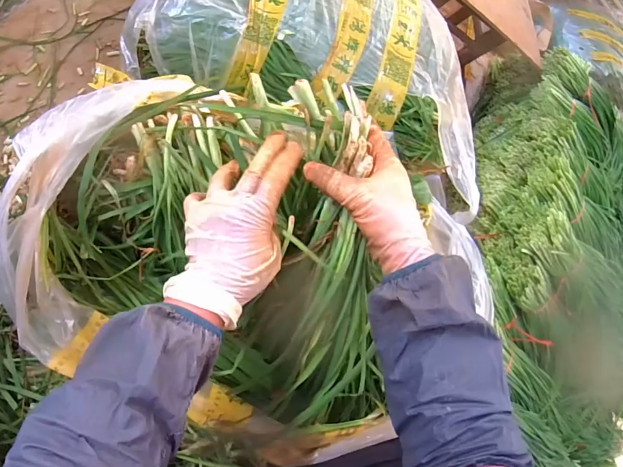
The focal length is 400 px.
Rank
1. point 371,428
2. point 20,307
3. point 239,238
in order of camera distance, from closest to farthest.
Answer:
point 239,238 < point 20,307 < point 371,428

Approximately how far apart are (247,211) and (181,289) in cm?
7.9

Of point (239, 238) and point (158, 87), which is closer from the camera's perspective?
point (239, 238)

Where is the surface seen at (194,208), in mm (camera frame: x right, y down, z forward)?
(-97, -22, 327)

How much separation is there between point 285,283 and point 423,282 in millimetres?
127

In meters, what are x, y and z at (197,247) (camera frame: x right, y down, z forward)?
(-0.089, 0.011, 0.307)

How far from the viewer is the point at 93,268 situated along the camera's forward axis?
15.97 inches

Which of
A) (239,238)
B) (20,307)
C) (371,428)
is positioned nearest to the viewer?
(239,238)

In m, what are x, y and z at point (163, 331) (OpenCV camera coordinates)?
(-0.096, 0.063, 0.242)

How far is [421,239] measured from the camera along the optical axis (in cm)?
32.0

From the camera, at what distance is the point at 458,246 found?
0.47 metres

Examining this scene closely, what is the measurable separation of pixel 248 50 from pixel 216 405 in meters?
0.47

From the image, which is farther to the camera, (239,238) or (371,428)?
(371,428)

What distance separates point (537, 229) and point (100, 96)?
0.69m

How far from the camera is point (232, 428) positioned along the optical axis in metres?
0.40

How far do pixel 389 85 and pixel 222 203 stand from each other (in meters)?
0.43

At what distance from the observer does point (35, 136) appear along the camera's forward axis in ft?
1.05

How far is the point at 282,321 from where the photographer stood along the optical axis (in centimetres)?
37.7

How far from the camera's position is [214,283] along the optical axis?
28.5 cm

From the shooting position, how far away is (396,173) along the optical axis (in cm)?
33.6

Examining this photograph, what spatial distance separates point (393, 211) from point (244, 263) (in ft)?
0.41

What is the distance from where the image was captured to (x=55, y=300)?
0.34 metres
